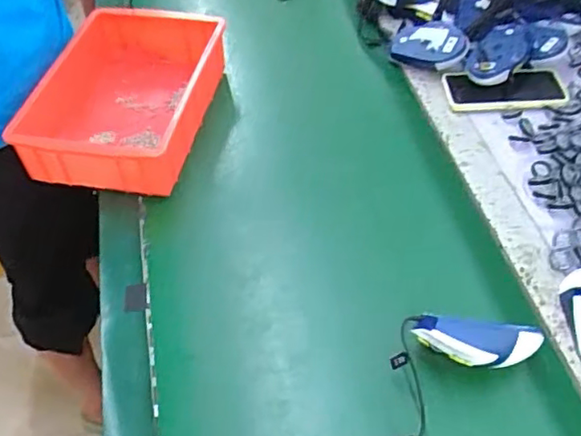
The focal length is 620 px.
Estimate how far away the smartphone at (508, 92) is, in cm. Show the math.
Edge pixels: (444, 92), (566, 88)
True size across the line of sight ≈ 16.8 cm
Apparent size = √((566 - 444)² + (92 - 88)²) = 122 px
Distance = focal length · true size / apparent size = 620 · 16.8 / 122 = 85.4 cm
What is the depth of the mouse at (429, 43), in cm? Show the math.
Edge pixels: (392, 39), (468, 50)
True size across the line of sight ≈ 11.4 cm
Apparent size = √((468 - 392)² + (50 - 39)²) = 77 px
Distance = focal length · true size / apparent size = 620 · 11.4 / 77 = 91.8 cm
